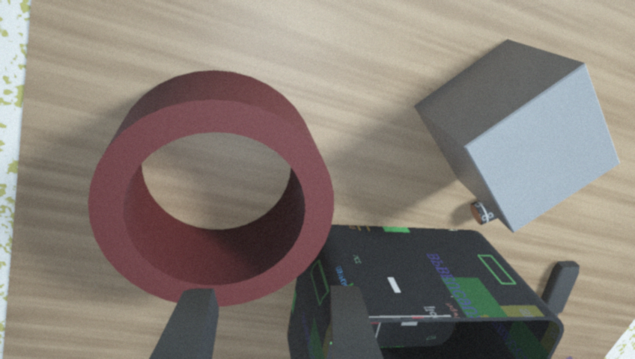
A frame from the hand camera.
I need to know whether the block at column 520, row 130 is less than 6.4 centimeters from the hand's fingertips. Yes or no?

no

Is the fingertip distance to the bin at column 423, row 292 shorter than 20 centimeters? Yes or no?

yes

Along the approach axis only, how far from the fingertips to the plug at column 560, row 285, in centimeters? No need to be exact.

13 centimeters

